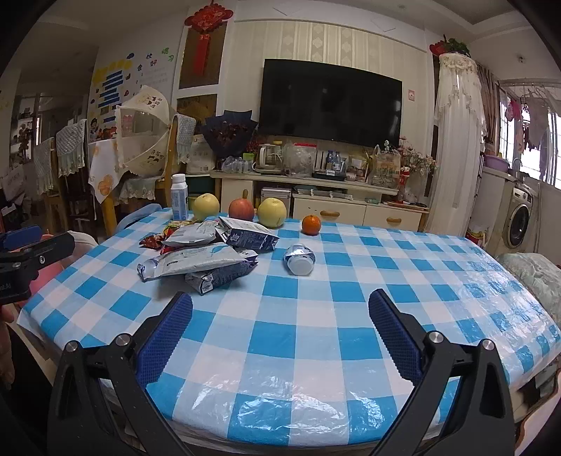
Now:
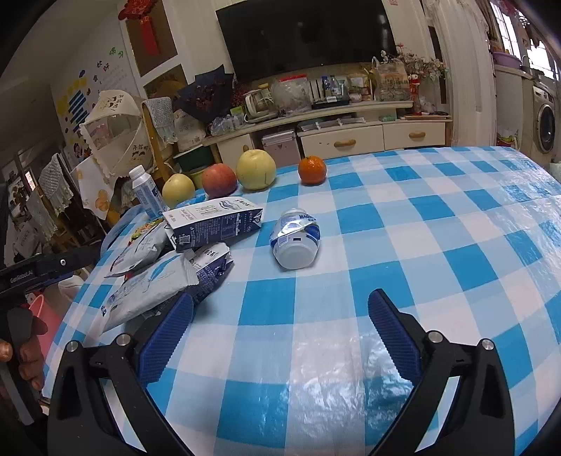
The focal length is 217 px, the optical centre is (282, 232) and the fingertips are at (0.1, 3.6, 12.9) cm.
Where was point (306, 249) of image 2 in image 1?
[309, 263]
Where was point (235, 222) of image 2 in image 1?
[263, 240]
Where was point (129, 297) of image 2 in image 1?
[191, 258]
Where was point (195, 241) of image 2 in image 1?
[238, 242]
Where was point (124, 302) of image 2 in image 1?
[187, 260]
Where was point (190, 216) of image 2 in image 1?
[239, 225]
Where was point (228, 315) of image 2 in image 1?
[255, 289]
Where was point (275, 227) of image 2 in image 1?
[288, 250]
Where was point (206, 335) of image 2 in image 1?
[238, 298]
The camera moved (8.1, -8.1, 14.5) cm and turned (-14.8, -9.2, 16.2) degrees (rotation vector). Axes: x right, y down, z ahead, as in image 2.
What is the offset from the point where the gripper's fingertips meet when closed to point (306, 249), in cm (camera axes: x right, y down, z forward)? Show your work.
Same point in image 1: (309, 263)
Lens distortion: small
With the camera's turn undone = (309, 263) rotated by (14.8, 9.2, -16.2) degrees = (345, 193)
Parallax in y = 193 − 249 = -56 px
Pixels from centre = 193 − 232 = -39 px
Depth = (focal length × move down − pixels from centre × move ahead) ÷ parallax = (217 × (-8.1) − (-39) × 14.5) ÷ (-56) = (-1757.7 − (-565.5)) ÷ (-56) = -1192.2 ÷ (-56) = 21.3 cm
Right of the camera = (x − centre x) × depth ÷ focal length = (306 − 282) × 21.3 ÷ 217 = 2.4 cm
Down from the camera = (y − centre y) × depth ÷ focal length = (249 − 232) × 21.3 ÷ 217 = 1.7 cm
From the fingertips = (right, down, depth) − fingertips = (2.4, 1.7, 21.3) − (0.1, 3.6, 12.9) = (2.3, -1.9, 8.4) cm
Between the fingers? no
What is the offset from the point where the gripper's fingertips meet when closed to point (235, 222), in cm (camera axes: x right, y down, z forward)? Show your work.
Same point in image 1: (263, 240)
Lens distortion: small
With the camera's turn undone = (263, 240) rotated by (14.8, 9.2, -16.2) degrees = (293, 184)
Parallax in x = 293 − 235 = 58 px
Pixels from centre = 293 − 282 = 11 px
Depth = (focal length × move right − pixels from centre × move ahead) ÷ parallax = (217 × 8.1 − 11 × 14.5) ÷ 58 = (1757.7 − 159.5) ÷ 58 = 1598.2 ÷ 58 = 27.6 cm
Right of the camera = (x − centre x) × depth ÷ focal length = (235 − 282) × 27.6 ÷ 217 = -6.0 cm
Down from the camera = (y − centre y) × depth ÷ focal length = (222 − 232) × 27.6 ÷ 217 = -1.3 cm
From the fingertips = (right, down, depth) − fingertips = (-6.0, -1.3, 27.6) − (0.1, 3.6, 12.9) = (-6.1, -4.9, 14.7) cm
Between the fingers? no
